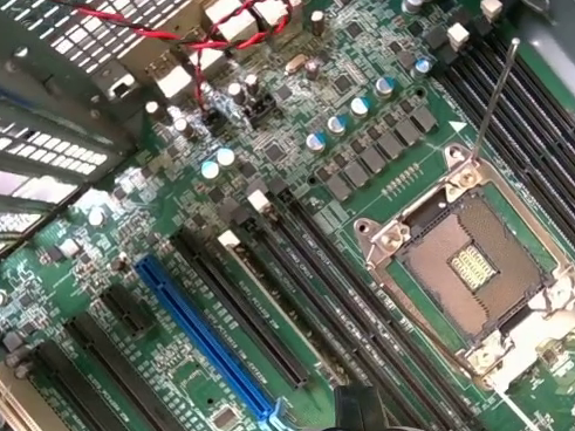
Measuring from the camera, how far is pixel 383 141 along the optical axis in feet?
0.691

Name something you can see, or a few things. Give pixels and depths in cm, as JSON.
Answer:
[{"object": "open CPU socket", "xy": [472, 261], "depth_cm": 21.3}]

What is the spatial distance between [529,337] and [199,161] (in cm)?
17.4

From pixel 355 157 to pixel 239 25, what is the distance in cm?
7.7

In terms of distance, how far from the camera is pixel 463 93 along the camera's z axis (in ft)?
0.693

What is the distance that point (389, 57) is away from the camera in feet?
0.719

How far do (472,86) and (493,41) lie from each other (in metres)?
0.023

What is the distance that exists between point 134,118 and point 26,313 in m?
0.104

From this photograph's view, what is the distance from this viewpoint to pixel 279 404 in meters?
0.208

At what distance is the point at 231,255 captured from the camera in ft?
0.715

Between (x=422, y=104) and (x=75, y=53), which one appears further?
(x=422, y=104)

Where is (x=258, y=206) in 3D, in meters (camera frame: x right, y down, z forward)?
(-0.012, -0.004, 0.199)

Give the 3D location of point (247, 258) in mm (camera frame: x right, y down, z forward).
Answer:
(-18, 20, 214)

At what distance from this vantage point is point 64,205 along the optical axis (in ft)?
0.730

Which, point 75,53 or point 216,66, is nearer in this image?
point 75,53

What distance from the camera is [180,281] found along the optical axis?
0.721 ft

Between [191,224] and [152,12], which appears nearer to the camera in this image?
[152,12]

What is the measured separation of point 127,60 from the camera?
0.632 feet
